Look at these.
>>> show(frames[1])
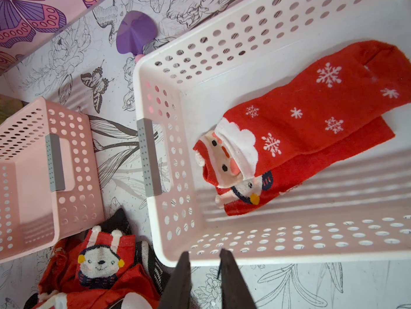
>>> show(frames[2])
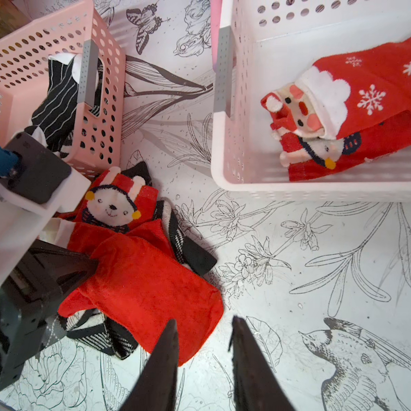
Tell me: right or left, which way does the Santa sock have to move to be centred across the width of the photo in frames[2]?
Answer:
Right.
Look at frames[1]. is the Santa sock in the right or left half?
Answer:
Right.
